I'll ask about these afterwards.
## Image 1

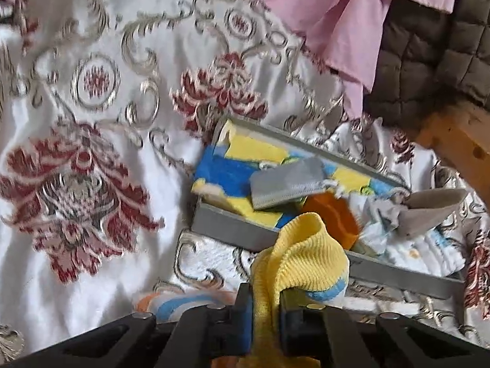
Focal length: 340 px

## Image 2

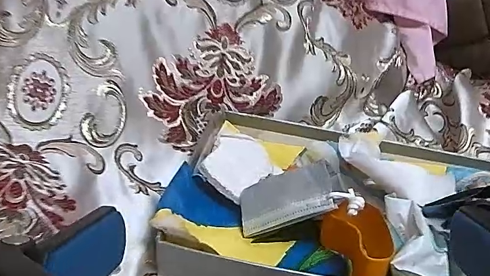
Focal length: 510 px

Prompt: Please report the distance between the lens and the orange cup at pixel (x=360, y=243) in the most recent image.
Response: 37.2 cm.

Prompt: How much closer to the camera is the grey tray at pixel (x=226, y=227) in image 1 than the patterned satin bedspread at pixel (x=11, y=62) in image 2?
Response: 13.5 cm.

